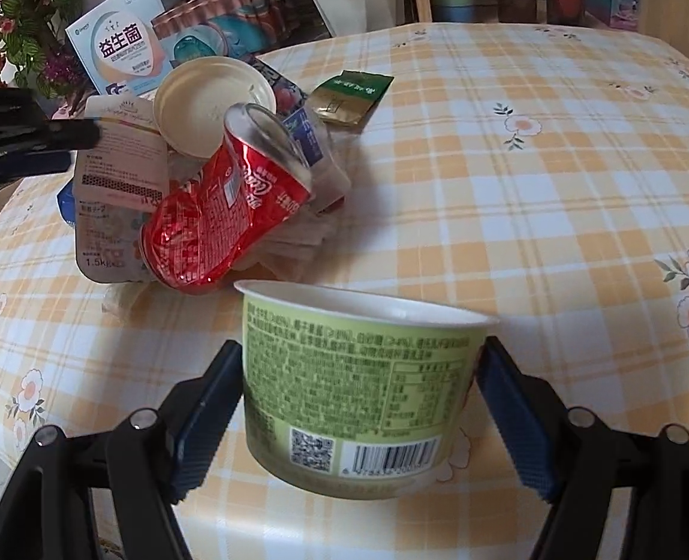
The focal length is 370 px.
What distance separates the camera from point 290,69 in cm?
40.1

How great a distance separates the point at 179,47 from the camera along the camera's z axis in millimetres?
485

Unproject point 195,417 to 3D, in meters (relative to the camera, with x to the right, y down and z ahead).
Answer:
(-0.036, 0.033, 0.080)

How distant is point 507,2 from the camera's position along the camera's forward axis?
417 mm

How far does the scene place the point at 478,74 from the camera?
1.004 feet

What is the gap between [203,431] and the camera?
82mm

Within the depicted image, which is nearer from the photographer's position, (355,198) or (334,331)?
(334,331)

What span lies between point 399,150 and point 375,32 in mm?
307

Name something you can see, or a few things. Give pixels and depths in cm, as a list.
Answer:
- green paper cup [363,380]: 8.3 cm
- table [572,201]: 19.5 cm

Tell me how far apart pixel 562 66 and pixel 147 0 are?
0.685 metres

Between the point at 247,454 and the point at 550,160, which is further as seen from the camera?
the point at 550,160

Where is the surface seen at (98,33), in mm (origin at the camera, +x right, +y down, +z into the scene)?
(-521, -491, 505)

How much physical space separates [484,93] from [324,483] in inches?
12.67

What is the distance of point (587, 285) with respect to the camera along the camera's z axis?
16.3cm

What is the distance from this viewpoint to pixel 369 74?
1.094 ft

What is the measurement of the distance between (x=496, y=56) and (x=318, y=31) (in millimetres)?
367

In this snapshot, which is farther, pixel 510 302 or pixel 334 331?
pixel 510 302

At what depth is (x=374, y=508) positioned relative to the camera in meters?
0.132
